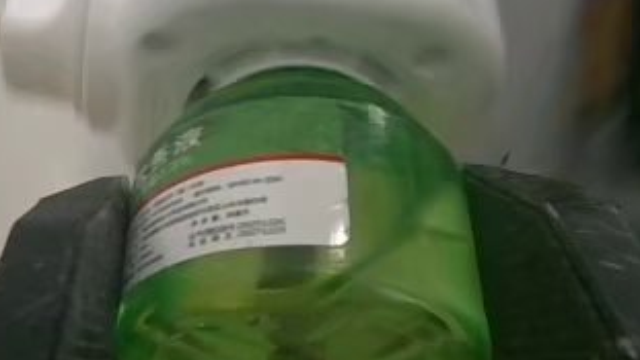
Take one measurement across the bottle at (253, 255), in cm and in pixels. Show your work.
Physical span ≈ 3.6 cm
Edge pixels: (128, 255), (474, 255)
Span in the image = 474 - 128 = 346 px
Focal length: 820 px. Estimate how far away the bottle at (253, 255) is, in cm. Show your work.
Distance = focal length * physical span / span in the image = 820 * 3.6 / 346 = 8.5 cm
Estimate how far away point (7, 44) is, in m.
0.117
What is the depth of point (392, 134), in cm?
8.8
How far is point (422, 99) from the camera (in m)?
0.110
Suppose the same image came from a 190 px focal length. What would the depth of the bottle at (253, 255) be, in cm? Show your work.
Distance = focal length * physical span / span in the image = 190 * 3.6 / 346 = 2.0 cm
